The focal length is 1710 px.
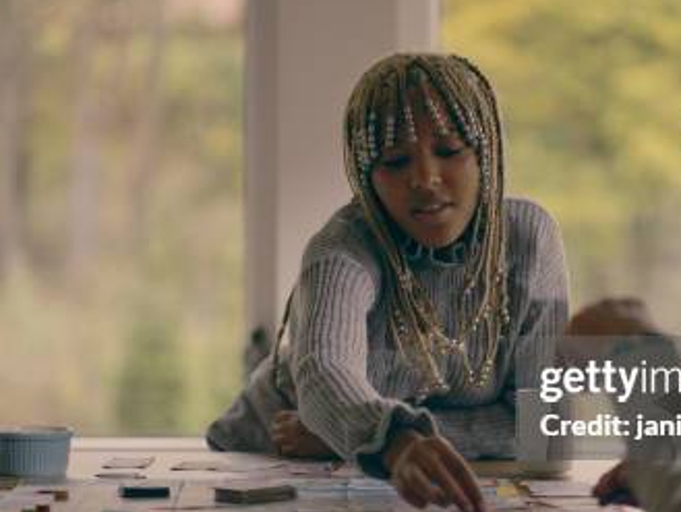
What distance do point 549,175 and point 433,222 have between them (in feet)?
3.58

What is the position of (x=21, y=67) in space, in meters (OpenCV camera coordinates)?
(-0.68, -0.40, 3.66)

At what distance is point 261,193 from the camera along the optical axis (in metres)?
3.59

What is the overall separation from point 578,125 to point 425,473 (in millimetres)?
1795

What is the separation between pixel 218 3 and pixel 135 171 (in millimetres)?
402

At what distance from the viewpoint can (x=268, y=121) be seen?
357 centimetres

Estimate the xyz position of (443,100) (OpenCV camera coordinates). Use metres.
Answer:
(0.16, -0.24, 2.66)

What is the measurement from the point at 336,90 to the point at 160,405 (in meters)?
0.80

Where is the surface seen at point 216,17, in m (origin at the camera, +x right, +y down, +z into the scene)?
(-0.26, -0.50, 3.64)

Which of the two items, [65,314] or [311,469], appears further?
[65,314]

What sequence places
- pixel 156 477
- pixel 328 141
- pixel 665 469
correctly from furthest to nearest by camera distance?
1. pixel 328 141
2. pixel 156 477
3. pixel 665 469

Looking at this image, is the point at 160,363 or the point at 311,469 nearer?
the point at 311,469

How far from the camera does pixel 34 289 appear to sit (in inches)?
146

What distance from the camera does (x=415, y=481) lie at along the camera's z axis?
2.01 m

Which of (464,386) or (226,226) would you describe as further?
(226,226)

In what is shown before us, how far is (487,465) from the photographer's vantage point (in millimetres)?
2502

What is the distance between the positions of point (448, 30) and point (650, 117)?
18.6 inches

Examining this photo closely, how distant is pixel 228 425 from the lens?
109 inches

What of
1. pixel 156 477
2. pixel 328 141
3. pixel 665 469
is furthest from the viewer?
pixel 328 141

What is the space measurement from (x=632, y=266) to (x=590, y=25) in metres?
0.52

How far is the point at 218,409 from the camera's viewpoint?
12.2 feet

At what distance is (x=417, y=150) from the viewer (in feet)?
8.64

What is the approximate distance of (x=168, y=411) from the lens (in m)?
3.73
